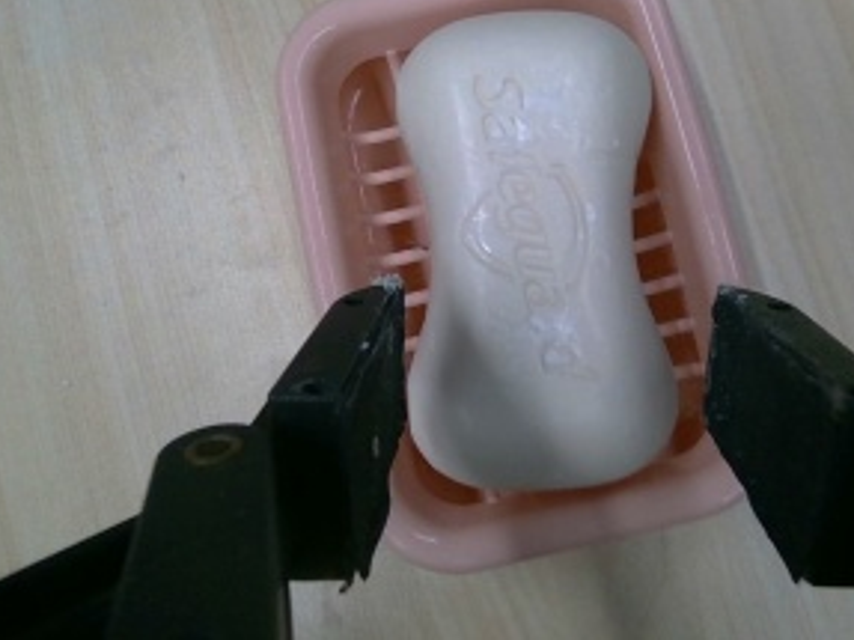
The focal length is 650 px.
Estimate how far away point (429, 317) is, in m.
0.122
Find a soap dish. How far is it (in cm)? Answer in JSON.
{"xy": [459, 528], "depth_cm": 12.5}
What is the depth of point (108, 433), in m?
0.162
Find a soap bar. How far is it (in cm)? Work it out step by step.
Position in the image: (540, 385)
Endpoints: (527, 12), (545, 485)
Span in pixels = √((545 − 527)² + (485 − 12)²) = 473 px
Physical span ≈ 8.7 cm
Depth = focal length × physical span / span in pixels = 650 × 8.7 / 473 = 12.0 cm
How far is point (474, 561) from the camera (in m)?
0.123
